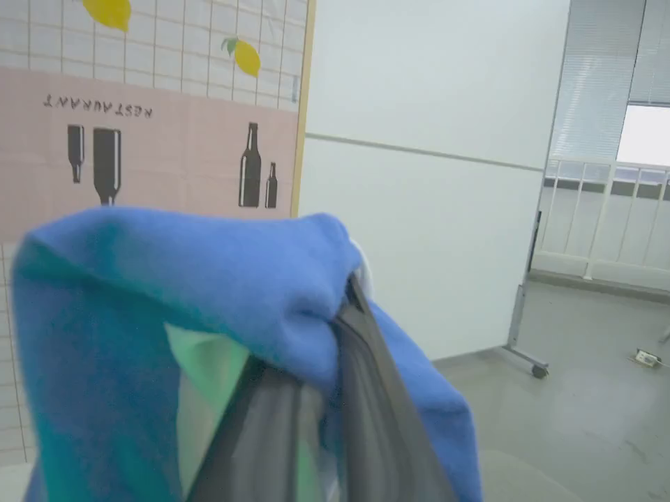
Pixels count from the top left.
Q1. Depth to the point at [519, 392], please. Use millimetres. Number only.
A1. 1453

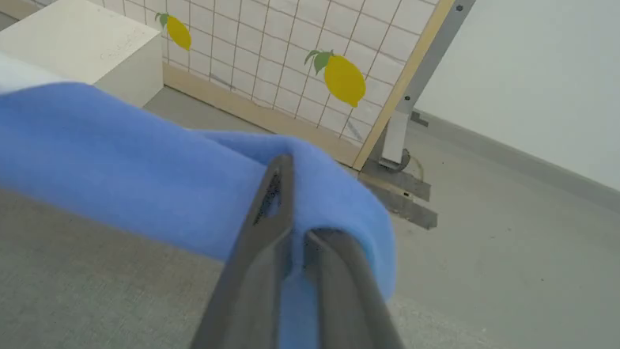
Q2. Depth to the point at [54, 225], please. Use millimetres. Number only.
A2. 252

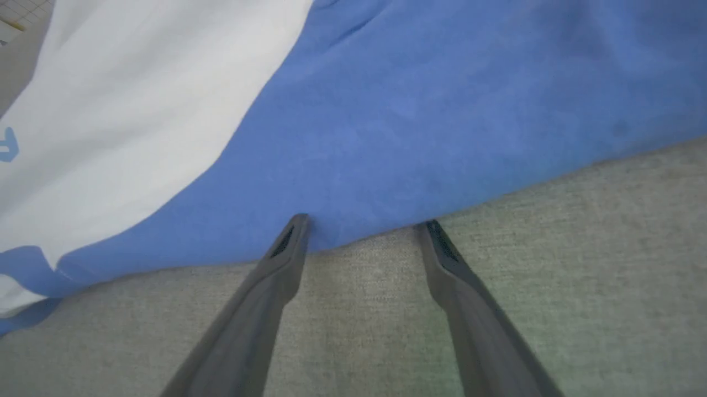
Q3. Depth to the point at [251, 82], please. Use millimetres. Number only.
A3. 141

